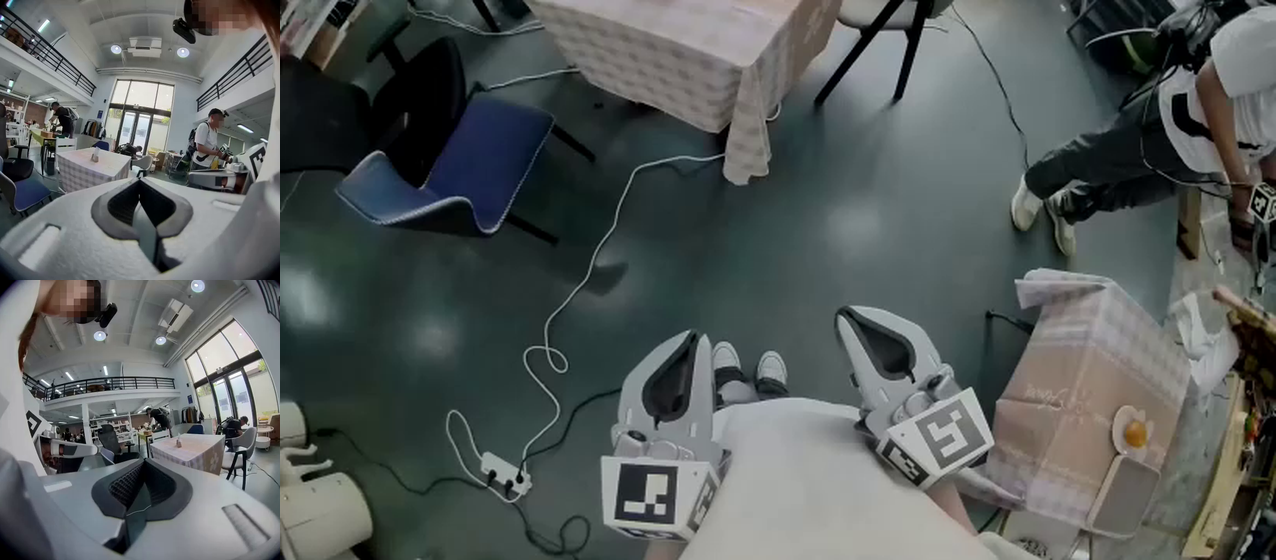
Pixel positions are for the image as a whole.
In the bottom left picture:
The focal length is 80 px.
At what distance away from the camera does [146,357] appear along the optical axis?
462.3cm

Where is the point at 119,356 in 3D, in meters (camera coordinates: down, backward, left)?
(-3.772, -4.182, 1.319)

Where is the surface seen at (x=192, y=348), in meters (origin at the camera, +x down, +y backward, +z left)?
(-3.812, -2.995, -2.688)

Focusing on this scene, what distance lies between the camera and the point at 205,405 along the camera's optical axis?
11.327ft

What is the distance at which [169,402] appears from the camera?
5834 millimetres

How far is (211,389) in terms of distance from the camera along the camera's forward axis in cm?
289.1

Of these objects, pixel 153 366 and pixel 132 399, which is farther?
pixel 153 366

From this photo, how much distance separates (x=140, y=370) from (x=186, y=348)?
2967 millimetres

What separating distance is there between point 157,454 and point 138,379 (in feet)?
14.589

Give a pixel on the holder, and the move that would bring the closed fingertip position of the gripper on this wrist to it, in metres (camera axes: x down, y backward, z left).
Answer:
(179, 442), offset (0.192, -0.693, -0.409)

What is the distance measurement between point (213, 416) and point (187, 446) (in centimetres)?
381.2

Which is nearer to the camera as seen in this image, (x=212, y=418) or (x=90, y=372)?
(x=212, y=418)

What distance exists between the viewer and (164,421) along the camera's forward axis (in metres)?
2.512

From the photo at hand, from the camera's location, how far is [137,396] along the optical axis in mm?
4075

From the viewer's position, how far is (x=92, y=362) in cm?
394.9

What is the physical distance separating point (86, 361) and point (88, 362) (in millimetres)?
163

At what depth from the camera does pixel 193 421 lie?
3571 millimetres
